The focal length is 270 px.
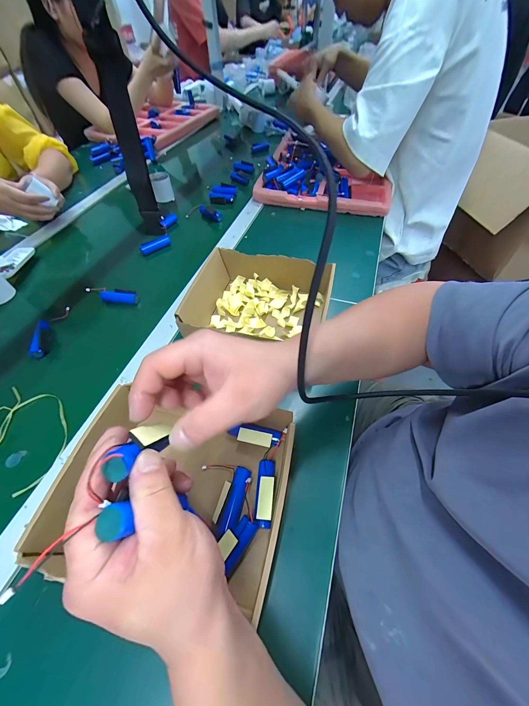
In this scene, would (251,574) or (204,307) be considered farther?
(204,307)

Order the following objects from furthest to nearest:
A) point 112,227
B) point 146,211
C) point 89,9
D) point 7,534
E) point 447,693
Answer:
point 112,227 > point 146,211 > point 7,534 > point 89,9 > point 447,693

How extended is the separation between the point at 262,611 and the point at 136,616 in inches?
6.19

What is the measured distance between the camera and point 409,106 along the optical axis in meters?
0.524

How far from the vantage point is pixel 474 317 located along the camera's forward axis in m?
0.238

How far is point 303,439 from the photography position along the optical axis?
0.339 meters

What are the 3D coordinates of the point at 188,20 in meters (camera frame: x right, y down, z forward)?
(-0.417, -1.823, 1.488)

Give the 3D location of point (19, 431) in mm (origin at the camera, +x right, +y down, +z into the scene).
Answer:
(-320, 102, 354)

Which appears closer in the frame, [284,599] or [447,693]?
[447,693]

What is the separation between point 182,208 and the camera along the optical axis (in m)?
1.053

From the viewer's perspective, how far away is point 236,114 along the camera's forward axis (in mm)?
1111

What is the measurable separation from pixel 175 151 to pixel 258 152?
1.495ft

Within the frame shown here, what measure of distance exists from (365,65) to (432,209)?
48.0 centimetres

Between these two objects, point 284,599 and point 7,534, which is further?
point 7,534

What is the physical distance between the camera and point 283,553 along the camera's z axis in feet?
0.929

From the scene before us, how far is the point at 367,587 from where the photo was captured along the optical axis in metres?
0.265

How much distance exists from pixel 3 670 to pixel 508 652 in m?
0.382

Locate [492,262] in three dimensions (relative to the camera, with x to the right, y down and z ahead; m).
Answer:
(0.795, -0.315, 0.946)

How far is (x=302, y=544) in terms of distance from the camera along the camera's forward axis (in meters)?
0.293

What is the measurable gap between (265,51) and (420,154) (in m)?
1.904

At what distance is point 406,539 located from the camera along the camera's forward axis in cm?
24.9

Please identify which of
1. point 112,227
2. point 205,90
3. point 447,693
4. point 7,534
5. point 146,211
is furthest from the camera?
point 205,90

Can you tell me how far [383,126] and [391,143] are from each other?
5.6 cm
